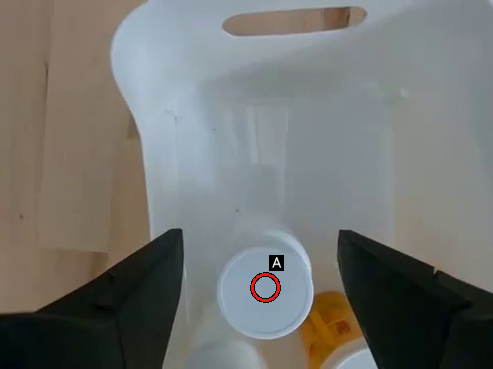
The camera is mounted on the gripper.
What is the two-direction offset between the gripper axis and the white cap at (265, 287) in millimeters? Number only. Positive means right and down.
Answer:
[1, 19]
